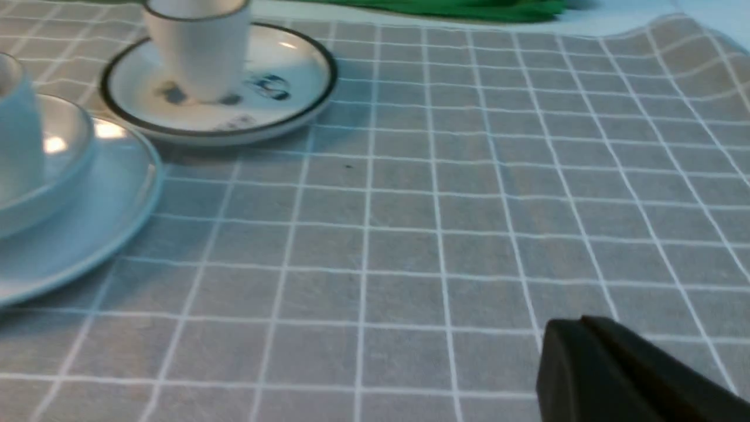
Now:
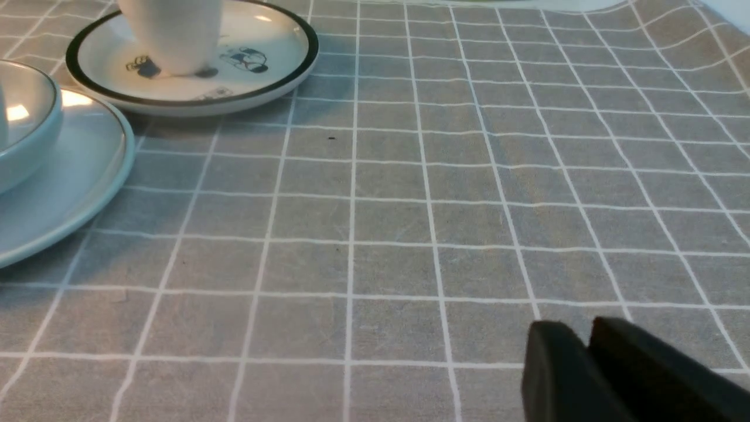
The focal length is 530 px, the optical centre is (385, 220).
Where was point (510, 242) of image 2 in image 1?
[516, 274]
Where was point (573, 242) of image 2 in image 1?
[577, 274]
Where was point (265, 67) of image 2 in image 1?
[287, 94]
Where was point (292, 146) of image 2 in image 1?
[310, 174]
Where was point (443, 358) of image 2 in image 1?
[449, 387]
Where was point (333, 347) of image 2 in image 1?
[344, 374]
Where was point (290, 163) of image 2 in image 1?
[308, 192]
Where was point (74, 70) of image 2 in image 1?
[106, 98]
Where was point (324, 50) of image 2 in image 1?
[344, 75]
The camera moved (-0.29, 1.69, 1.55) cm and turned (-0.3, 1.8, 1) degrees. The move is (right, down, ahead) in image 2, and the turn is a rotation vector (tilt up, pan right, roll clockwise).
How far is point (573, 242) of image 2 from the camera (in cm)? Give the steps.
Match in image 1: (577, 274)
Lens distortion: small
Corrected for the turn = (577, 274) rotated by (0.3, -1.8, -1) degrees = (559, 267)
Parallax in y = 267 − 242 = 25 px
Pixels from centre = 267 − 220 = 47 px
Depth = (focal length × move down − pixels from centre × move ahead) ÷ parallax = (530 × 1.69 − 47 × 1.55) ÷ 25 = (895.7 − 72.85) ÷ 25 = 822.85 ÷ 25 = 32.9 cm
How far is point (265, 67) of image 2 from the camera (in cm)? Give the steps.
Match in image 1: (287, 94)
Lens distortion: small
Corrected for the turn = (287, 94) rotated by (0.3, -1.8, -1) degrees = (267, 92)
Parallax in y = 92 − 67 = 25 px
Pixels from centre = 92 − 220 = -128 px
Depth = (focal length × move down − pixels from centre × move ahead) ÷ parallax = (530 × 1.69 − (-128) × 1.55) ÷ 25 = (895.7 − (-198.4)) ÷ 25 = 1094.1 ÷ 25 = 43.8 cm
